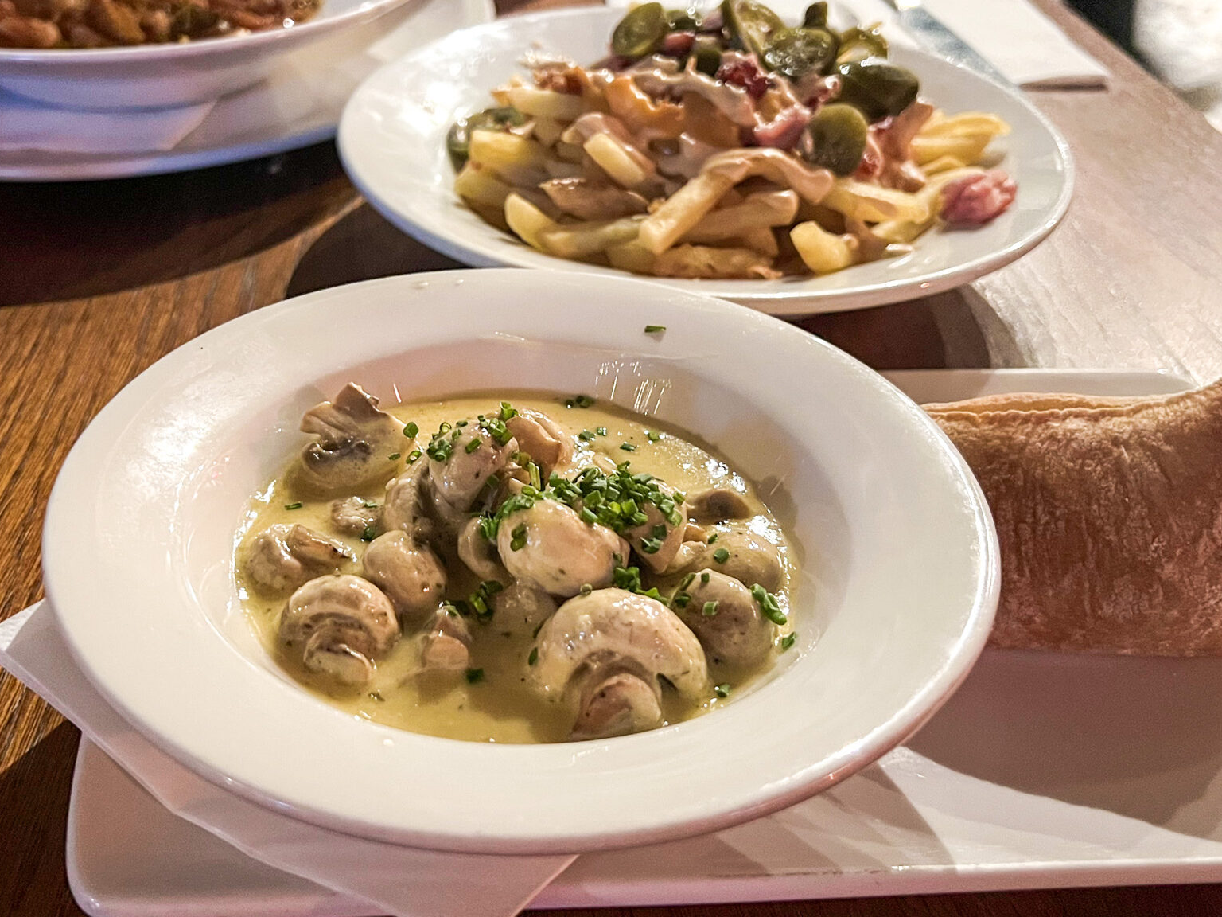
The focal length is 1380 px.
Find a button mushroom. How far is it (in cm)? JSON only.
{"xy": [616, 661], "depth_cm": 30.1}
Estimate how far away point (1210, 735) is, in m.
0.346
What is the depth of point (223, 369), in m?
0.377
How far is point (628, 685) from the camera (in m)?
0.296
